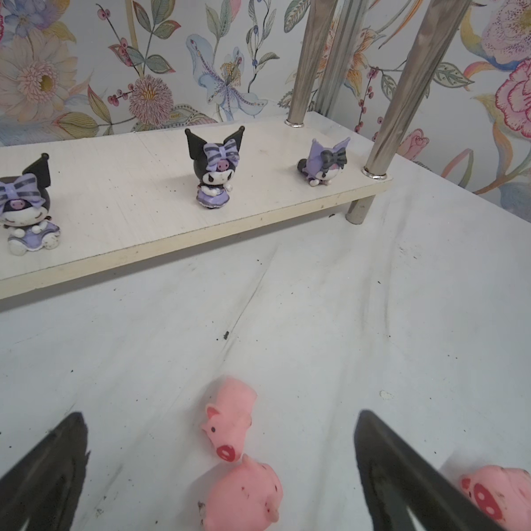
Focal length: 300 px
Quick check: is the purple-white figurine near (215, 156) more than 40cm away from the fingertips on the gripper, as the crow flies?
no
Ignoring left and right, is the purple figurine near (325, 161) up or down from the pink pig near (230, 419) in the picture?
up
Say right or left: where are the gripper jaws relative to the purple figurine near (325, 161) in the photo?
left
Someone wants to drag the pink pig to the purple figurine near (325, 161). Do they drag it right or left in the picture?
right
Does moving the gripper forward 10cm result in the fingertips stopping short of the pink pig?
no
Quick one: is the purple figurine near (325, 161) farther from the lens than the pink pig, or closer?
farther
